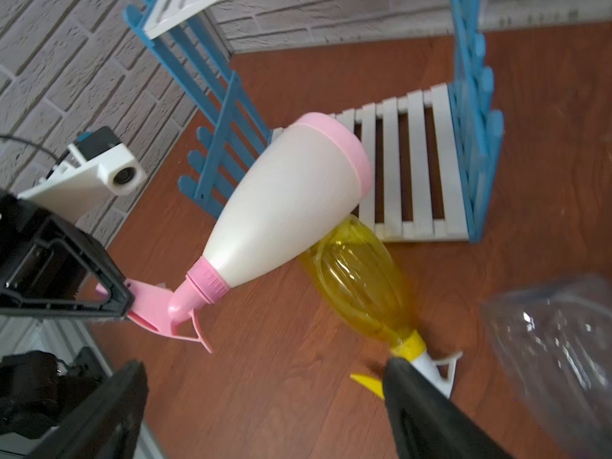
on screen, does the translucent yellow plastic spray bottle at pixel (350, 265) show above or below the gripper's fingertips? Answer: above
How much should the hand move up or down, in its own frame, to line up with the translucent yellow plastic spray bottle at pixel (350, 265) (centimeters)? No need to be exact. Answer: 8 cm down
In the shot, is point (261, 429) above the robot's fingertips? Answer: no
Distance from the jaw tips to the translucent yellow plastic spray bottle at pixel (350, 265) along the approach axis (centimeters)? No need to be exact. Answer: about 17 cm
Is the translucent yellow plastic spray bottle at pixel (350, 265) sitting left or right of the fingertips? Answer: right
